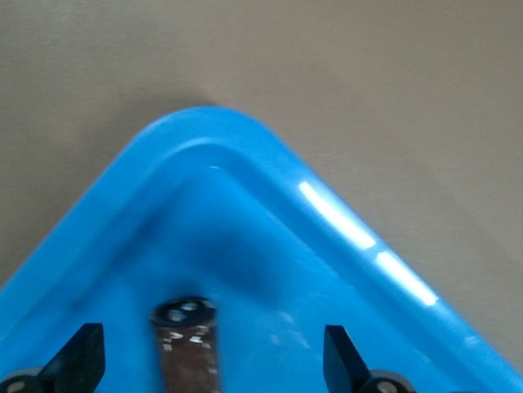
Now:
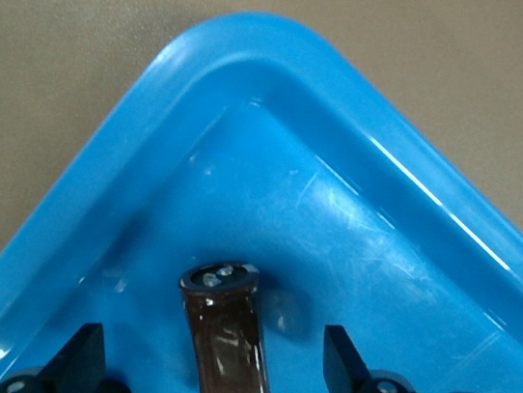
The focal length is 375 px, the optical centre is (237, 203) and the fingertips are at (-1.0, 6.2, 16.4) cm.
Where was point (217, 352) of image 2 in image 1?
[181, 376]
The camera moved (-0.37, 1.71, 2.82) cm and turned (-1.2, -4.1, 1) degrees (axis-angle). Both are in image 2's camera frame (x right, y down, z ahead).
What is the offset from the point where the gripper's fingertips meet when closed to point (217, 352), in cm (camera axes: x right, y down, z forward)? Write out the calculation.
Match in image 1: (181, 376)
Lens distortion: small
Corrected for the turn = (181, 376) rotated by (1.2, 4.1, -1) degrees = (211, 366)
Disparity in y = 366 - 352 = 14 px
Pixels from centre = 366 - 203 = 163 px
Depth = (focal length × move down - pixels from centre × move ahead) / disparity = (375 × 1.71 - 163 × 2.82) / 14 = (641.25 - 459.66) / 14 = 181.59 / 14 = 13.0 cm
Right of the camera = (x - centre x) × depth / focal length = (217 - 237) × 13.0 / 375 = -0.7 cm
Down from the camera = (y - centre y) × depth / focal length = (352 - 203) × 13.0 / 375 = 5.2 cm
Offset = (right, down, depth) - fingertips = (-0.7, 5.2, 13.0) - (-1.0, 6.2, 16.4) = (0.3, -1.0, -3.4) cm
Would closing now pinch that exact spot? maybe
